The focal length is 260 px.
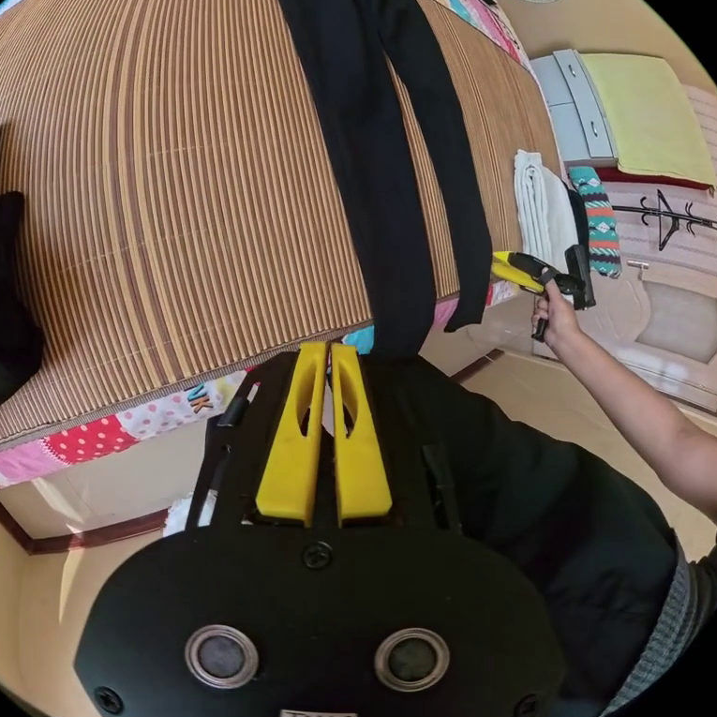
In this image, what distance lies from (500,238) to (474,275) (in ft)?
0.574

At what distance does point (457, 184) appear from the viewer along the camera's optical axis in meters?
0.388

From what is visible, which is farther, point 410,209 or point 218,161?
point 410,209

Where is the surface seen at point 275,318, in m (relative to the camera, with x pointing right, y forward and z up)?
(-0.088, 0.269, 0.043)

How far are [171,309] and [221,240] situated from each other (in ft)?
0.274

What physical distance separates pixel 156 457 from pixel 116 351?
0.874 meters

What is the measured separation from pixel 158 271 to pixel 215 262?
0.056m

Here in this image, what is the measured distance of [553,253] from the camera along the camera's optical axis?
57.5 cm

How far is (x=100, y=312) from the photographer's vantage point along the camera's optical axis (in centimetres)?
16.6

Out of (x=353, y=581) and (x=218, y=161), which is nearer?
(x=353, y=581)

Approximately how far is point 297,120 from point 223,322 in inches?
9.98

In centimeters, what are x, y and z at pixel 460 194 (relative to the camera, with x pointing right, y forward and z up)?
(18.7, 39.5, 28.4)

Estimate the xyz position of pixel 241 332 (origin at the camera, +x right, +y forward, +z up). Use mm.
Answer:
(-120, 253, 27)

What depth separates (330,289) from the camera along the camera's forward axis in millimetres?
300

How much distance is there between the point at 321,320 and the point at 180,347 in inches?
6.20

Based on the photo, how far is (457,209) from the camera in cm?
39.6

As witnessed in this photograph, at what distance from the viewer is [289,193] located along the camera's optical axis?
24.6 centimetres

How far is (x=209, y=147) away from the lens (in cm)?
18.4

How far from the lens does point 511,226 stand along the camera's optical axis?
0.545m

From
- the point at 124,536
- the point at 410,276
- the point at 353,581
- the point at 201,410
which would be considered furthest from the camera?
the point at 124,536

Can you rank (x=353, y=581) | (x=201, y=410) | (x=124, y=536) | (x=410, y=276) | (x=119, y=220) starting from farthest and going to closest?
(x=124, y=536) > (x=410, y=276) > (x=201, y=410) > (x=119, y=220) > (x=353, y=581)

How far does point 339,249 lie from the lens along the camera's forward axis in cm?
29.8

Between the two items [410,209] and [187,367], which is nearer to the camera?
[187,367]
